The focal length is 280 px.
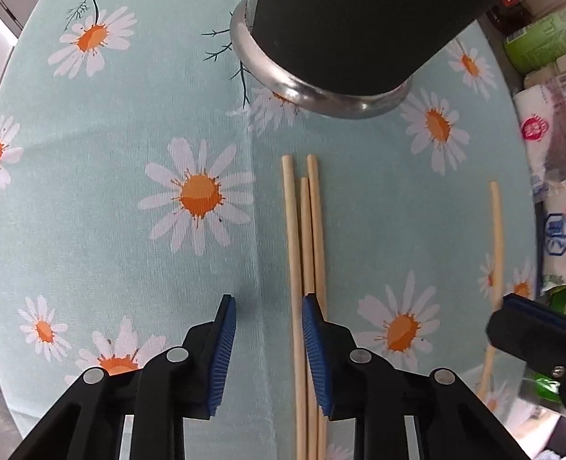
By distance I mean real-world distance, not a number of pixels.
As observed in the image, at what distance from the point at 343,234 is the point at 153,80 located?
0.13 metres

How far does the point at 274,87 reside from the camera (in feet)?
0.44

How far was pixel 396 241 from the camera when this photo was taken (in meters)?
0.15

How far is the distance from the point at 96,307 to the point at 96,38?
16.1 centimetres

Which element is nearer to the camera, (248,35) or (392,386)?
(392,386)

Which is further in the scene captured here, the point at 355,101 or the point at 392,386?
the point at 355,101

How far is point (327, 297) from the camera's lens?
13.7 cm

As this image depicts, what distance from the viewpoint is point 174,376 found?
6.8 centimetres

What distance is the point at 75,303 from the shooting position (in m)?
0.11

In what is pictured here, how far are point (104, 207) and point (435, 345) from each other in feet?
0.67

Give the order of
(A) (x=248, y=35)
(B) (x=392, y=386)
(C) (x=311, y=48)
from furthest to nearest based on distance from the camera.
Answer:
(A) (x=248, y=35) → (C) (x=311, y=48) → (B) (x=392, y=386)

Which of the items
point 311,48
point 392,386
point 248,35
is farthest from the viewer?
point 248,35

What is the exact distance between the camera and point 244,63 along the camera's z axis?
0.439ft

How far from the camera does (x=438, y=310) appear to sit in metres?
0.15

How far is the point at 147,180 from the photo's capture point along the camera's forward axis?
0.12 metres

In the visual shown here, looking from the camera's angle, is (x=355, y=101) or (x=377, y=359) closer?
(x=377, y=359)

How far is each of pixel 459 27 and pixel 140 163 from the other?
15.7 centimetres

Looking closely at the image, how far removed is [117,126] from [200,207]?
63 mm

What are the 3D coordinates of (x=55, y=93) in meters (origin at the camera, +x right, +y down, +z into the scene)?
(-0.133, -0.082, 0.111)

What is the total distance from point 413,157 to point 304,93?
0.07 meters

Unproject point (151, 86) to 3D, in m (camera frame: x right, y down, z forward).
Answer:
(-0.069, -0.076, 0.124)

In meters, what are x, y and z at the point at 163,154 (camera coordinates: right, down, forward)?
(-0.057, -0.037, 0.124)

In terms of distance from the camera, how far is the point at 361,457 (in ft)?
0.15
